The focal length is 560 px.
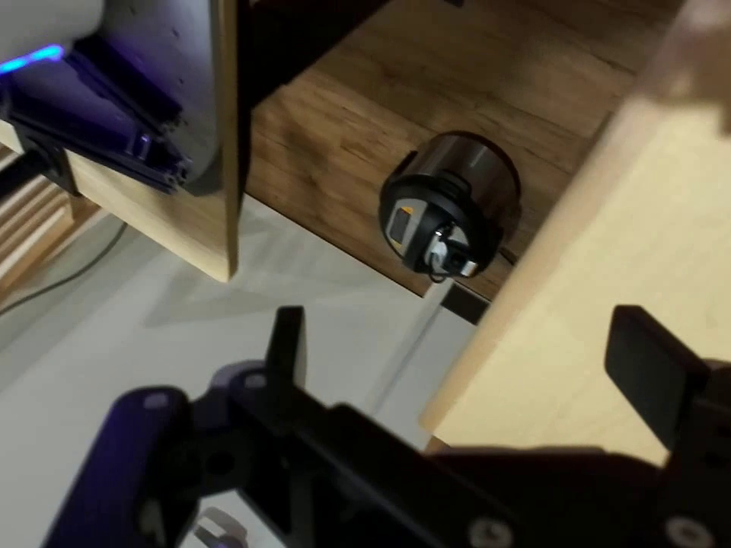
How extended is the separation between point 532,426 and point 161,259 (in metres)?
1.439

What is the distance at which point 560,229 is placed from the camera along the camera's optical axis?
0.404m

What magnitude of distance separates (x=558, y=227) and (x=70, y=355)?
1535mm

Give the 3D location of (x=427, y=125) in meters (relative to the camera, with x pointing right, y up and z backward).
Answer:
(0.151, 0.364, -1.368)

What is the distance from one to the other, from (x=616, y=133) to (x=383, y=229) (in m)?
1.001

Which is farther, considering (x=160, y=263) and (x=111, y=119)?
(x=160, y=263)

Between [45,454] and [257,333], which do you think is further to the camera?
[257,333]

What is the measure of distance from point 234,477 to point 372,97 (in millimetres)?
1350

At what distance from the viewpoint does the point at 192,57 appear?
40.6 cm

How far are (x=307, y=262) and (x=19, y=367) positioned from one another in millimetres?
873

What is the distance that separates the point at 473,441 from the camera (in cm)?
68.8

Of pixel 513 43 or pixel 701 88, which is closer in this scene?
pixel 701 88

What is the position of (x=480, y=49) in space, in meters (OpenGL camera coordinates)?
(0.239, 0.468, -1.165)

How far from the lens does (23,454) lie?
1.408 m

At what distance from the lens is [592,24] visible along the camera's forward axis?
1.031 meters

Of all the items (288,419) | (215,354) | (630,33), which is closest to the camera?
(288,419)

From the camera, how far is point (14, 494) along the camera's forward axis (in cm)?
135.6

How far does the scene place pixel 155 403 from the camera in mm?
105

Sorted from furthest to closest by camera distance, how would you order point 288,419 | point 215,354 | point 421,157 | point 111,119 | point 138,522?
1. point 215,354
2. point 421,157
3. point 111,119
4. point 288,419
5. point 138,522

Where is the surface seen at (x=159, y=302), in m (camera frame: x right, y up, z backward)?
(-0.626, -0.087, -1.684)

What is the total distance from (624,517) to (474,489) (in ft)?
0.081

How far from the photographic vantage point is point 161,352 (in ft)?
5.267

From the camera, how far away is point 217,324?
5.498ft
